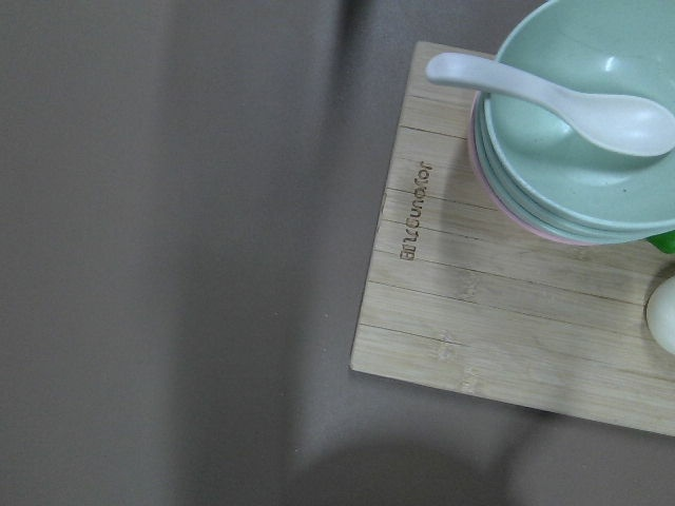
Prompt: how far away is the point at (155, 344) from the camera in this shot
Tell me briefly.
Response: It's roughly 35.8 cm from the lens.

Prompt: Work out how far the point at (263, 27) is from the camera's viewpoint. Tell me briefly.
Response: Close to 36.2 cm.

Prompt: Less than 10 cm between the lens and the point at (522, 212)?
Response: No.

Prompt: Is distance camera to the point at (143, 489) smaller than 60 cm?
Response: Yes.

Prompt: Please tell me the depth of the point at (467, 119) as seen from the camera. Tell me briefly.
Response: About 34.5 cm from the camera.

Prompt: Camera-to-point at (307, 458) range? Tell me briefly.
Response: Somewhere near 35.3 cm.

